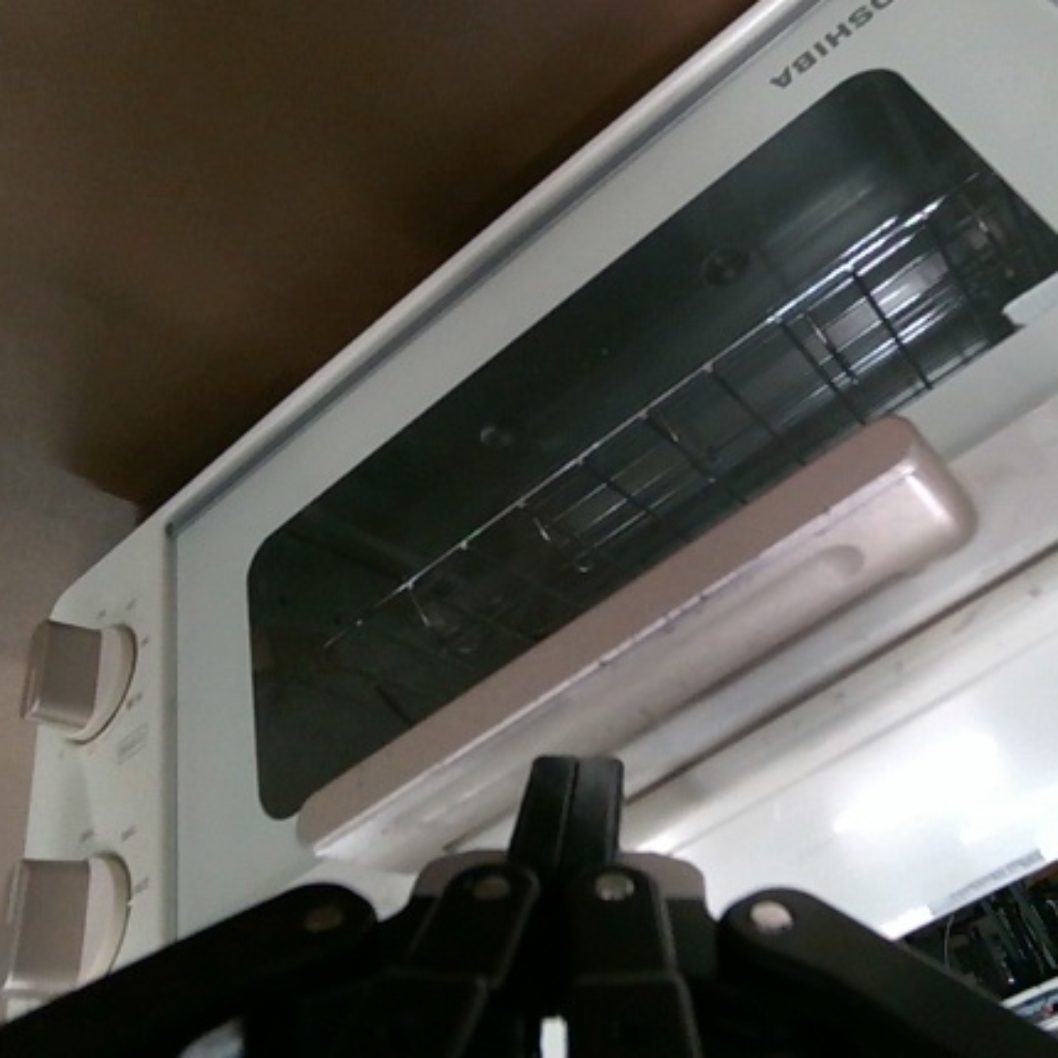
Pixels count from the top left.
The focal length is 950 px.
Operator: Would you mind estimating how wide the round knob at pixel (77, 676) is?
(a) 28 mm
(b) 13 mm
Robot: a
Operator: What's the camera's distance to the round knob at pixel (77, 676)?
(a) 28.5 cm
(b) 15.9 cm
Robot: a
